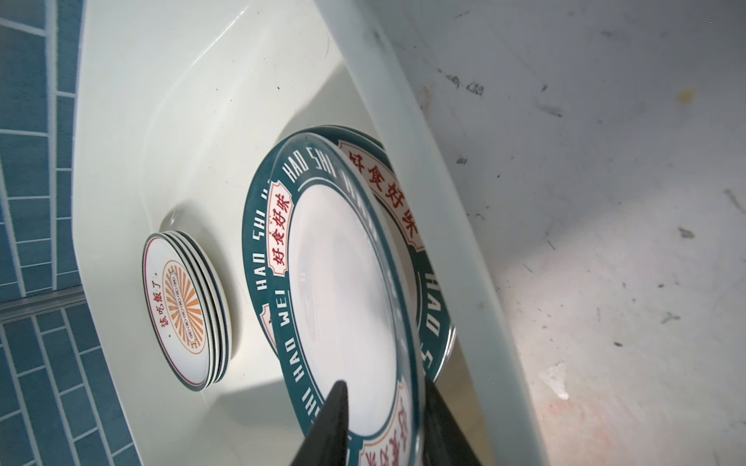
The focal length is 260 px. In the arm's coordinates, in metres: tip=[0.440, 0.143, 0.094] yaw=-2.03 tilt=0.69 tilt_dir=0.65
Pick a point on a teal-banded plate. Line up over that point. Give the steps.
Teal-banded plate: at (330, 296)
Spot straight below the gripper: (434, 334)
Offset right in the image ~ -0.065 m
Offset up in the image ~ 0.006 m
Image right, in the arm's axes = (cos(yaw), sin(yaw)) = (cos(-2.03), sin(-2.03)) = (-0.443, -0.896)
Image up, in the arm's axes = (-sin(yaw), cos(yaw)) = (0.896, -0.443)
Move = offset right * image right + offset up * image up = -0.065 * (-0.443, -0.896) + 0.006 * (0.896, -0.443) = (0.034, 0.056) m
New position = tip + move = (0.440, 0.143) + (0.034, 0.056) = (0.474, 0.199) m
Distance to move = sqrt(0.034**2 + 0.056**2) = 0.066 m
Lined up before the move (within 0.02 m)? 0.066 >= 0.02, so no
